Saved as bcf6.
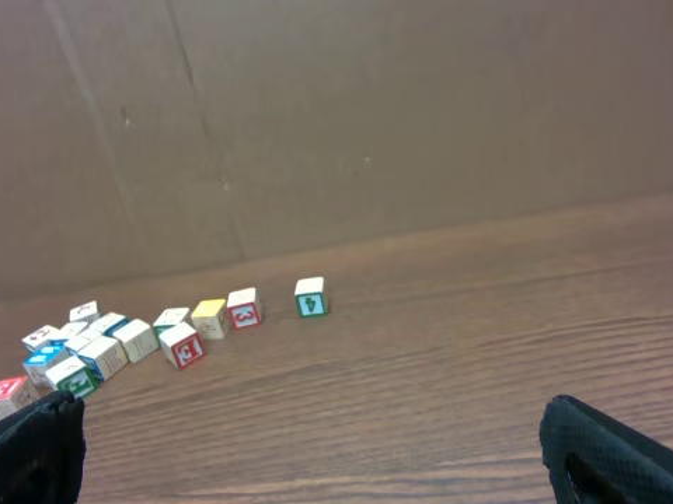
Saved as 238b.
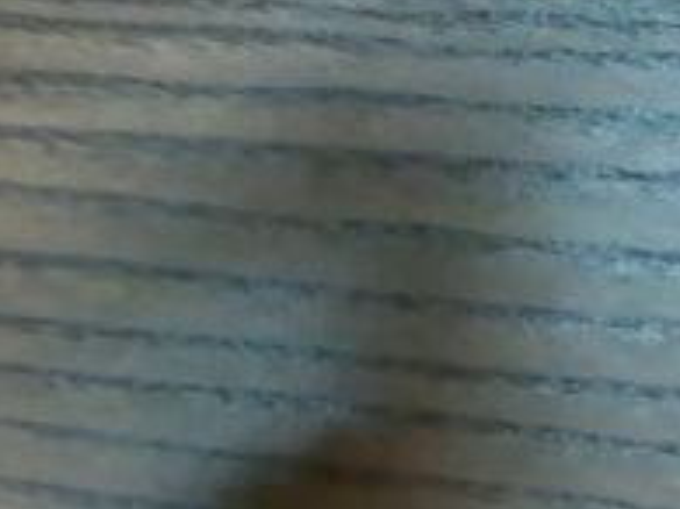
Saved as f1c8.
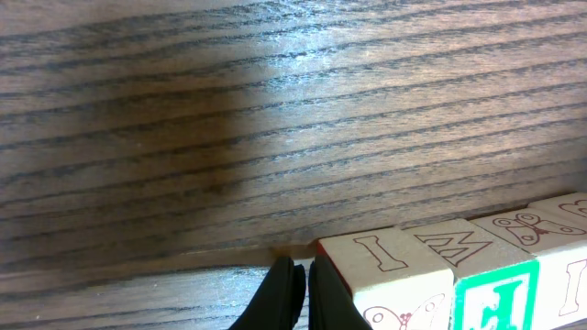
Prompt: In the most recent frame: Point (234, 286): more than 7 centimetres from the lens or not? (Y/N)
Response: Y

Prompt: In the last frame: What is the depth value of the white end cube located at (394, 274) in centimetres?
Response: approx. 8.1 centimetres

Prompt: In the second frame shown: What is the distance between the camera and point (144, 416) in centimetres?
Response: approx. 13.1 centimetres

